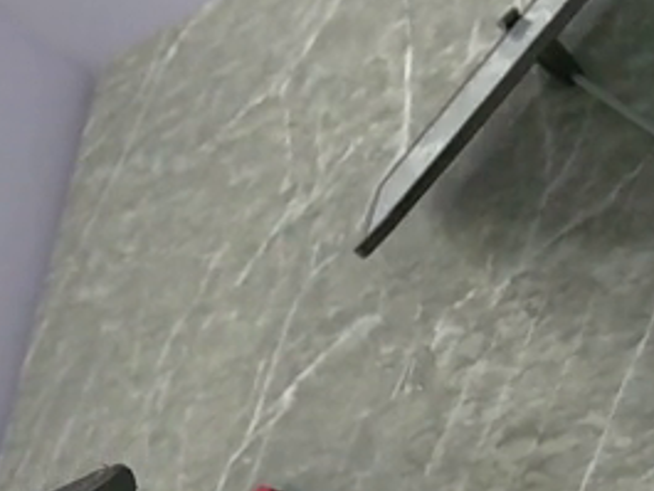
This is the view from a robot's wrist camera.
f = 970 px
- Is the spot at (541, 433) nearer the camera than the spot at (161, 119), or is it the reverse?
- the spot at (541, 433)
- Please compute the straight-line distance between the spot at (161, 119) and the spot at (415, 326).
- roughly 45.7 cm
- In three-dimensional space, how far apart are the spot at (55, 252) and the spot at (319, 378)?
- roughly 45.7 cm
